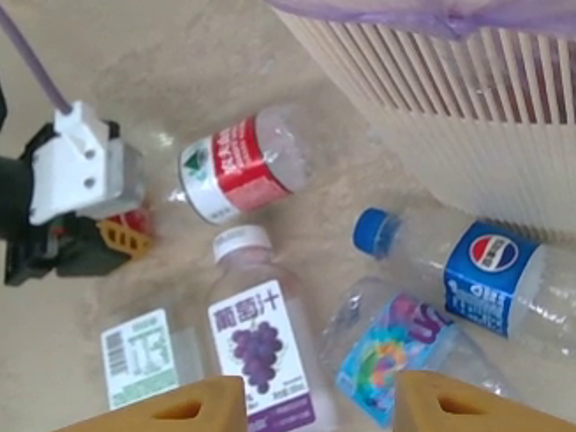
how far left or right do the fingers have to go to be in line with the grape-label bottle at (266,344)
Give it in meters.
left by 0.035 meters
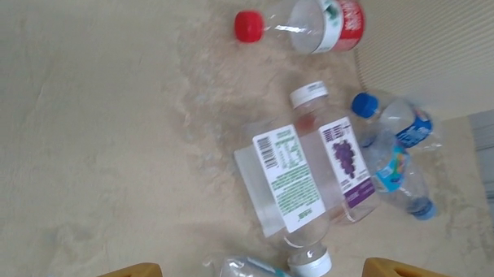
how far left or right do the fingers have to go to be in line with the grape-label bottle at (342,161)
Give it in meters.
right by 0.089 meters
